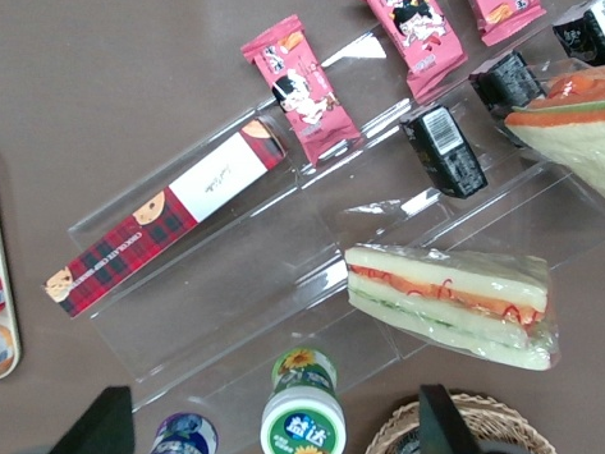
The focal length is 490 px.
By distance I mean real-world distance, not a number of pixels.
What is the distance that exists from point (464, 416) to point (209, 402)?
0.924ft

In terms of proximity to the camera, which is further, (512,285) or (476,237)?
(476,237)

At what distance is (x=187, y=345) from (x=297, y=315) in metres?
0.128

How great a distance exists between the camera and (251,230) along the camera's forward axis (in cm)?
52.4

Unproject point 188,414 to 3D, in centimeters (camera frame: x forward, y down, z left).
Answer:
(40.1, 15.2, 9.2)

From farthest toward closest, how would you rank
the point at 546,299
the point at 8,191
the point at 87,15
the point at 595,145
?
1. the point at 8,191
2. the point at 87,15
3. the point at 595,145
4. the point at 546,299

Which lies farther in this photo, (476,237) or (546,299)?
(476,237)

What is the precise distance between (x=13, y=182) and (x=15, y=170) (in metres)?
0.013

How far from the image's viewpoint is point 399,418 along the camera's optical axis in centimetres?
54.0

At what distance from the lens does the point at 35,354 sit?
1.829 ft

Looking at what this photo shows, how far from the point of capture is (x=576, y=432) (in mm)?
558

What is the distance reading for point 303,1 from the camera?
0.483m

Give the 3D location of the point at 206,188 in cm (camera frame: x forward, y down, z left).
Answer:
(40.5, -3.2, 7.8)

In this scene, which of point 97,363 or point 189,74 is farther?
point 97,363

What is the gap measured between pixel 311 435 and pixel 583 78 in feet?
0.952

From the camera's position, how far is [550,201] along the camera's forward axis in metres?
0.510

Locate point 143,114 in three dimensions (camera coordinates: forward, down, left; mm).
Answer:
(506, -116, 163)

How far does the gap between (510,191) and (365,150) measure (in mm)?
158

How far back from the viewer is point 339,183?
20.18 inches

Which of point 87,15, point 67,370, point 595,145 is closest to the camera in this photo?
point 595,145

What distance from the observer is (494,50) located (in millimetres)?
476

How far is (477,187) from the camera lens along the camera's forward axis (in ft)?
1.219

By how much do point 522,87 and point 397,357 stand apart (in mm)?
314
